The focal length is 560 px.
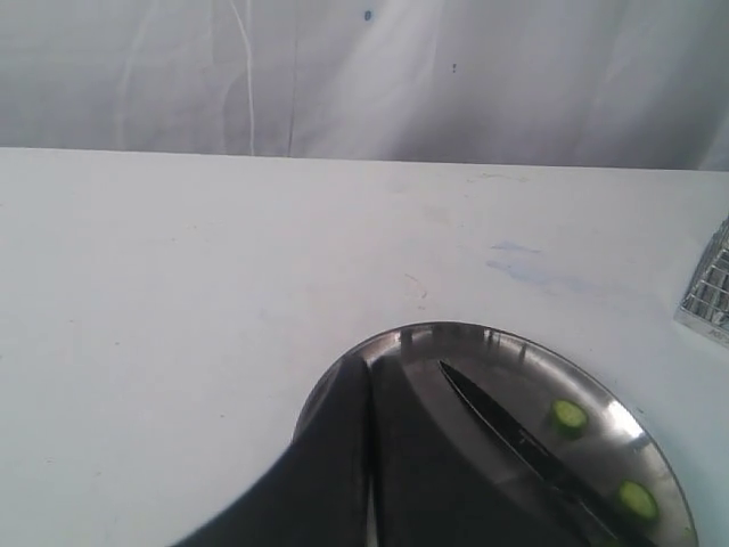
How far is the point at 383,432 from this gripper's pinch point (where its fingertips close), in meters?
0.034

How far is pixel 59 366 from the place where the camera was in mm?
413

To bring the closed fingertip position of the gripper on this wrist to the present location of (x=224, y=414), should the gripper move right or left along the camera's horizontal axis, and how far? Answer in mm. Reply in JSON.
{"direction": "left", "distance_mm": 100}

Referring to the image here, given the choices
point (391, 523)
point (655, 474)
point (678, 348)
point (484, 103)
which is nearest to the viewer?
point (391, 523)

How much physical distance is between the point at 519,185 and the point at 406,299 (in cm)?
28.3

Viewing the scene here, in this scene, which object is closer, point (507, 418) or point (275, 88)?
point (507, 418)

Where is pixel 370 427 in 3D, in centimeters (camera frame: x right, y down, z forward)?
(0.1, 2.8, 8.9)

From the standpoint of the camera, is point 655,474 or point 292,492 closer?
point 292,492

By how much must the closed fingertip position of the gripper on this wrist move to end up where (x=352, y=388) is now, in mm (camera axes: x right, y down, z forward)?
(-3, -7, -20)

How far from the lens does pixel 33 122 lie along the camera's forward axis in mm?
669

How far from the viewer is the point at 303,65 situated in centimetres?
68.8

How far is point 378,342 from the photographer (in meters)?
0.456

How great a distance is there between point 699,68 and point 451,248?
0.495 metres

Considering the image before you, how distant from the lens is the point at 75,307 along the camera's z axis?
0.463 meters

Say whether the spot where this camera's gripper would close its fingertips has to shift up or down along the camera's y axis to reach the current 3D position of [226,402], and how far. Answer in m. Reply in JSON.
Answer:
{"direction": "down", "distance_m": 0.081}

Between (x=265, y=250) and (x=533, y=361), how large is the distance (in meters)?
0.275

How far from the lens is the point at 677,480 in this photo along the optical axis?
14.92 inches

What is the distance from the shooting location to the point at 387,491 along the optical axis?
2.78 inches

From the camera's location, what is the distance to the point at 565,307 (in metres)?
0.526

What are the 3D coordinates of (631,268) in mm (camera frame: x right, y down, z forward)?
(283, 22, 595)

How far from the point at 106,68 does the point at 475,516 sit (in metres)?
0.694

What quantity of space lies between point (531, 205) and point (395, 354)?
0.313 metres

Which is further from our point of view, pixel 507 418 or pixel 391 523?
pixel 507 418

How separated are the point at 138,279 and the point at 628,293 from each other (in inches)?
18.32

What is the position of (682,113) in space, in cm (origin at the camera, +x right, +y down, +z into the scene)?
(46.9, -19.7, 82.9)

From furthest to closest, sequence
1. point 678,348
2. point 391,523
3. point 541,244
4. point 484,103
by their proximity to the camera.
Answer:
point 484,103 > point 541,244 > point 678,348 > point 391,523

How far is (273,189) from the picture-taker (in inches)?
26.06
